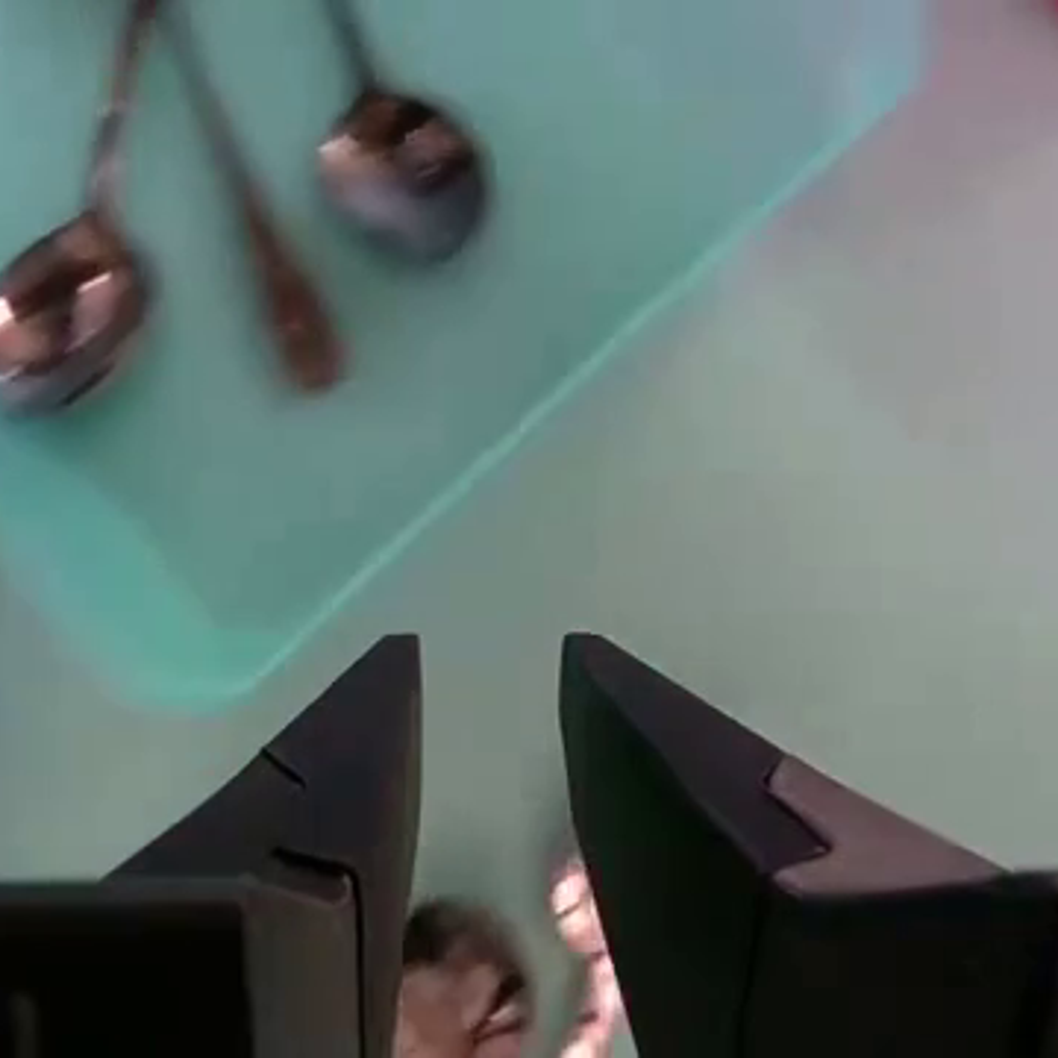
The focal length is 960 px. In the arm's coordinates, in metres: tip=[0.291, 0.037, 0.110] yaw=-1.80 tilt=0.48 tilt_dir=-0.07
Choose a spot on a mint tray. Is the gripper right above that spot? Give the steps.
Mint tray: pixel (365, 559)
Where the gripper would land: (507, 665)
Offset right in the picture ≈ -0.034 m
Offset up in the picture ≈ 0.025 m
Picture right, in the arm's axes = (cos(yaw), sin(yaw)) = (cos(-1.80), sin(-1.80)) = (-0.227, -0.974)
Picture up, in the arm's axes = (-sin(yaw), cos(yaw)) = (0.974, -0.227)
Move = offset right × picture right + offset up × picture up = -0.034 × (-0.227, -0.974) + 0.025 × (0.974, -0.227) = (0.032, 0.027) m
New position = tip + move = (0.291, 0.037) + (0.032, 0.027) = (0.323, 0.064) m
Length of the move = √(0.032² + 0.027²) = 0.042 m
Lined up (within 0.02 m)? 0.042 ≥ 0.02, so no
